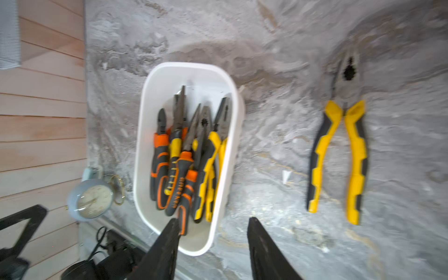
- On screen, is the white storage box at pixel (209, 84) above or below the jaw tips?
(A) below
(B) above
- (B)
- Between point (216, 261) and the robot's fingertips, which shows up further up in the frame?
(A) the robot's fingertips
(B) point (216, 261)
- (A)
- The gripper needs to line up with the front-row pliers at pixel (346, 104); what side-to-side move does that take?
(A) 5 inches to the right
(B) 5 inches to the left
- (A)
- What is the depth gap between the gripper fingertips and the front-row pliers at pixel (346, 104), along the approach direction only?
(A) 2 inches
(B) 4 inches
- (B)
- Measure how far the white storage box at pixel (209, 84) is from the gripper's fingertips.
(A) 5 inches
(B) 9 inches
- (B)
